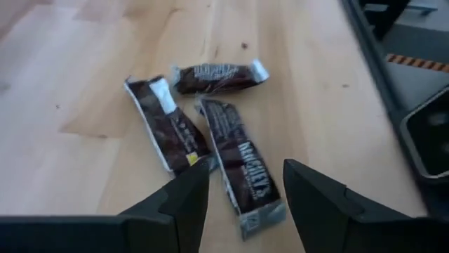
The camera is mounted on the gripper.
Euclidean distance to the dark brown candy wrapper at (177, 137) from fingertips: 2in
